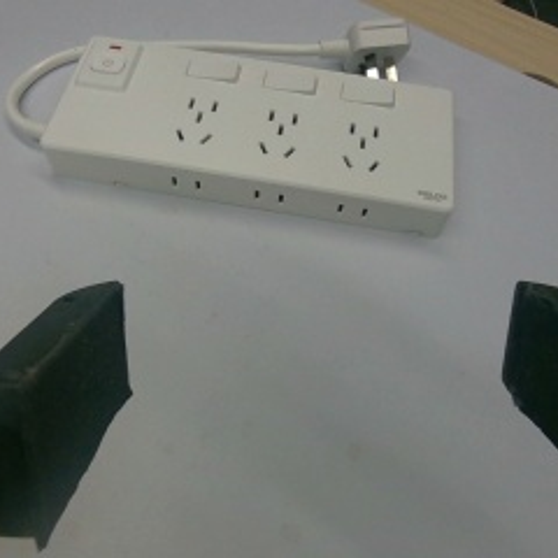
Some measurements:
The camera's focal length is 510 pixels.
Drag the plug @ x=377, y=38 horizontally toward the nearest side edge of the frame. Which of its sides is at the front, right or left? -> right
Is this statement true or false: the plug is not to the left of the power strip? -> true
